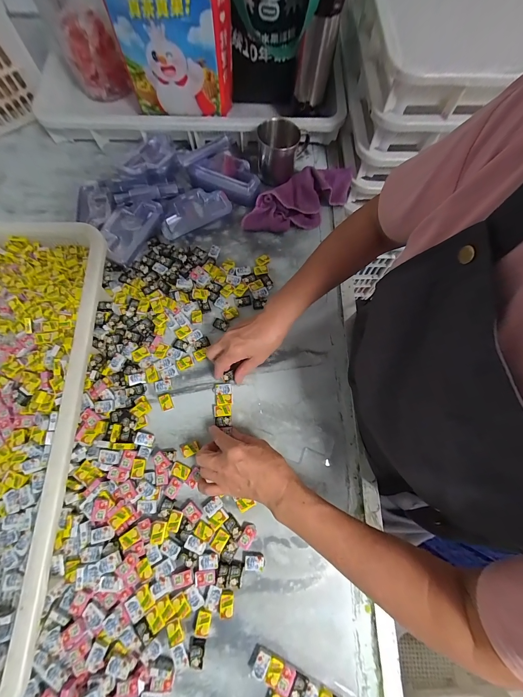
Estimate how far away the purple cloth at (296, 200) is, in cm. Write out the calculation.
Endpoints: (245, 230), (350, 168)
Physical size ≈ 23.7 cm
Apparent size = √((350 − 245)² + (230 − 168)²) = 122 px
Focal length ≈ 270 px
Depth = focal length × physical size / apparent size = 270 × 23.7 / 122 = 52.5 cm
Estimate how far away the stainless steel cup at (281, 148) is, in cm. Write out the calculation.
Endpoints: (276, 117), (280, 185)
Physical size ≈ 13.6 cm
Apparent size = √((280 − 276)² + (185 − 117)²) = 68 px
Depth = focal length × physical size / apparent size = 270 × 13.6 / 68 = 54.0 cm
